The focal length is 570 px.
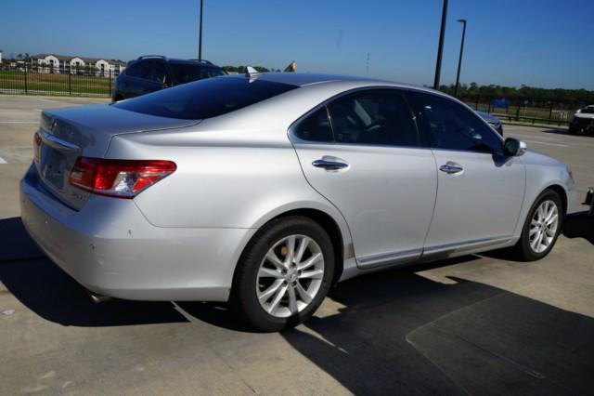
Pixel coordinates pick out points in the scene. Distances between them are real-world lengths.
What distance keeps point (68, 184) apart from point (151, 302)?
3.47ft

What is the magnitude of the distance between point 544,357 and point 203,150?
2340 mm

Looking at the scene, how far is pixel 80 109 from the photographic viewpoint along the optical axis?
3.75 meters

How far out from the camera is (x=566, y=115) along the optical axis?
36.7 meters

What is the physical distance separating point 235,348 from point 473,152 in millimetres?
2456

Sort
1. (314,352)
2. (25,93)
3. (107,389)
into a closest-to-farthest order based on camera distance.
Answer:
(107,389) < (314,352) < (25,93)

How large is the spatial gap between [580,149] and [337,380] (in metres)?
17.4

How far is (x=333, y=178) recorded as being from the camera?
3.50 m

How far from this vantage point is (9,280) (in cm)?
397

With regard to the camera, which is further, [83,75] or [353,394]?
[83,75]

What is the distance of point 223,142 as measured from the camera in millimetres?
3154

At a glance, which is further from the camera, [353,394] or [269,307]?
[269,307]

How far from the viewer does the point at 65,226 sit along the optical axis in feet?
9.73

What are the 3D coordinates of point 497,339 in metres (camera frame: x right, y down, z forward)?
(1.27, 0.89, 3.60)

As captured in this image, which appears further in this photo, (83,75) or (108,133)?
(83,75)

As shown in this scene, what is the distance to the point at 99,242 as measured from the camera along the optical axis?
9.23 ft

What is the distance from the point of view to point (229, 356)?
3.14 metres

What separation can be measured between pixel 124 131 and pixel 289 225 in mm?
1041

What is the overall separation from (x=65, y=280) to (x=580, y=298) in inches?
153

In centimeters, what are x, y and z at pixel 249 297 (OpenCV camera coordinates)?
(-27, 57, 326)

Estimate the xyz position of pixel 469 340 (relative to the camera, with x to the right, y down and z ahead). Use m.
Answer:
(1.07, 0.89, 3.55)

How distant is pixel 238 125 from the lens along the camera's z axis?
329cm

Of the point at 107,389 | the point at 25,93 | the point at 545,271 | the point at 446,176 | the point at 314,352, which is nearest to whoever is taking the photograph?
the point at 107,389
